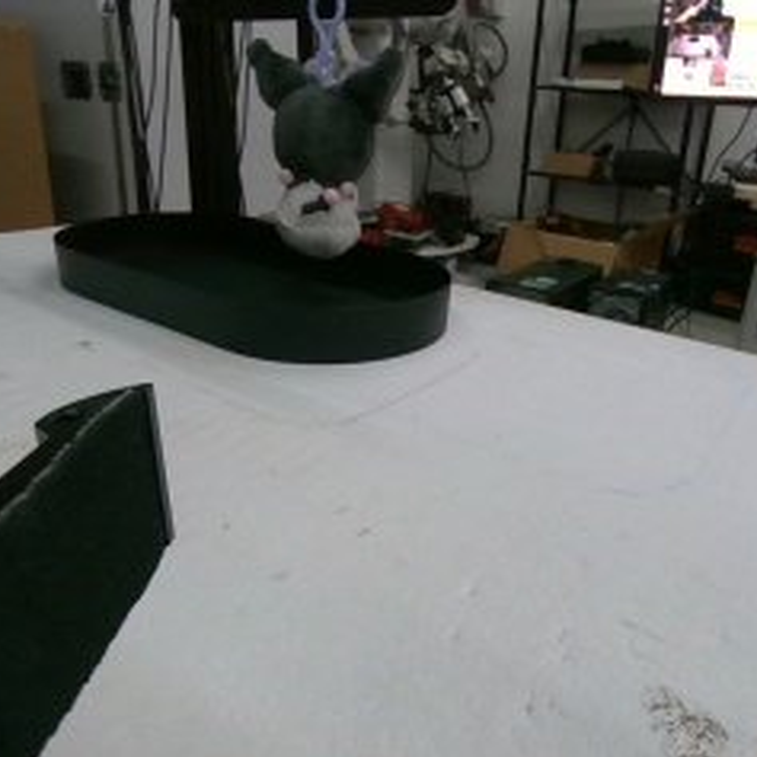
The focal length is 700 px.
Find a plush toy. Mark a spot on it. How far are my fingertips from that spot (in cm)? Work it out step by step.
Where the fingertips would meet: pixel (476, 423), depth ≈ 11.2 cm
Plush toy: pixel (330, 110), depth ≈ 42.0 cm
Ahead = object depth − fingertip depth = 42.0 − 11.2 = 30.8 cm
Right of the fingertips ≈ -6.4 cm
Down from the fingertips ≈ -17.1 cm
Total distance = √(ahead² + right² + down²) = √(30.8² + (-6.4)² + (-17.1)²) = 35.8 cm
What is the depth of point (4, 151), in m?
1.588
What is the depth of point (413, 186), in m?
3.450
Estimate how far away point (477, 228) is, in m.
3.204
